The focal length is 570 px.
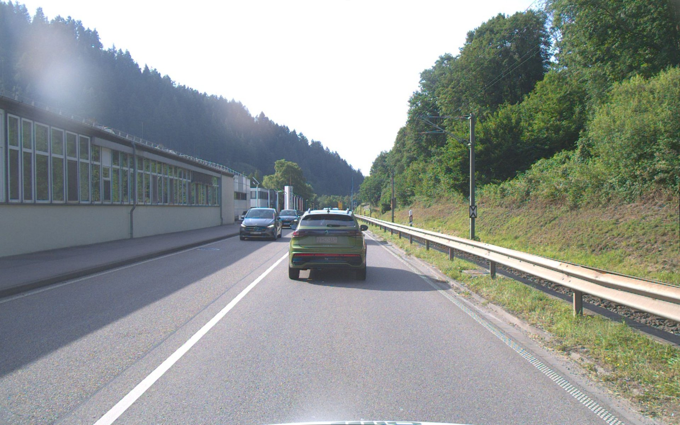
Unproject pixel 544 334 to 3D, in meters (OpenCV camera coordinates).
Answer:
(2.48, 1.49, 7.13)

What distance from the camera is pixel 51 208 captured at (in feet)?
59.6

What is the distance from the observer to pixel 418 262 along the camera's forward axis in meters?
17.3

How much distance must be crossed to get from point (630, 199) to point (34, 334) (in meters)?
27.5

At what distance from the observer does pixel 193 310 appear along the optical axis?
28.5 ft

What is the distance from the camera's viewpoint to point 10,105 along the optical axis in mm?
15571

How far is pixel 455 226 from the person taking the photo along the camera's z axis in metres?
50.3

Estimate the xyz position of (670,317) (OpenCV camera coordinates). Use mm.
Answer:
(2990, 950, 5267)

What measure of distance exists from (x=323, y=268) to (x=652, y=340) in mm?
6851

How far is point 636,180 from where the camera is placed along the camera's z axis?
90.8 feet

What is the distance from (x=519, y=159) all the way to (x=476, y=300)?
5195 centimetres

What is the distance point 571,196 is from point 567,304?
2846cm

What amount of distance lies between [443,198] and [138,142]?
5158 cm

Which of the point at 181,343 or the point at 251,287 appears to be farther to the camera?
the point at 251,287

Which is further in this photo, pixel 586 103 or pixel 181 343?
pixel 586 103

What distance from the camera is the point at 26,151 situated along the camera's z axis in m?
16.5

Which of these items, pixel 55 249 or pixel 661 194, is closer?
pixel 55 249

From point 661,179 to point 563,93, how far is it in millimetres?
37850

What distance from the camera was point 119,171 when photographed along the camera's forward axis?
23951 mm

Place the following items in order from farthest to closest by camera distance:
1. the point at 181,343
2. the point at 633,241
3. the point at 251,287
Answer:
the point at 633,241
the point at 251,287
the point at 181,343

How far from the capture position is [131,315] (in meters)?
8.16

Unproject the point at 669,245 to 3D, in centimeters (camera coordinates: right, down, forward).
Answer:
(1110, 119, 1958)

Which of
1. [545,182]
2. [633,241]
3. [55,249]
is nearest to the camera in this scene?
[55,249]
